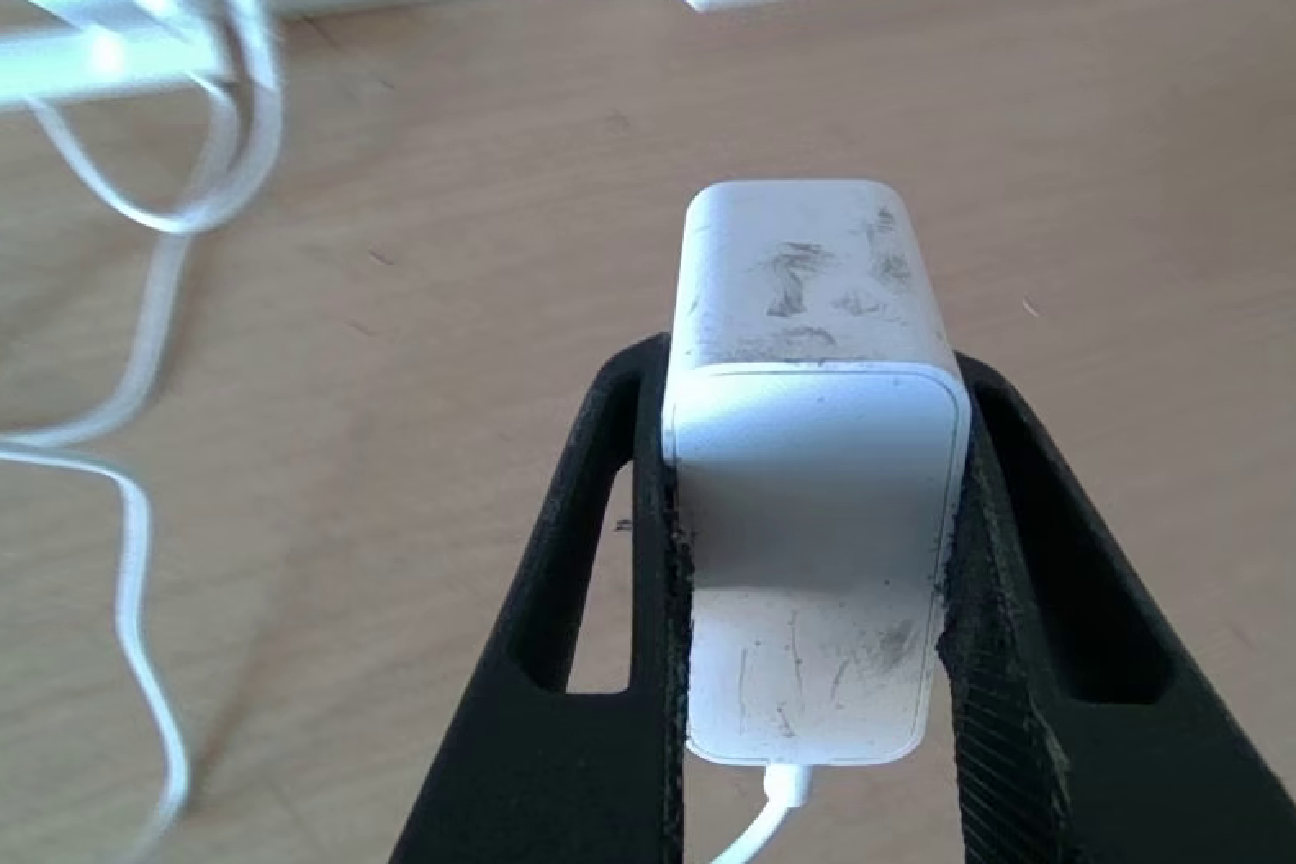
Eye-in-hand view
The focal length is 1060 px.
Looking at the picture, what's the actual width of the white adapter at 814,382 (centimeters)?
3
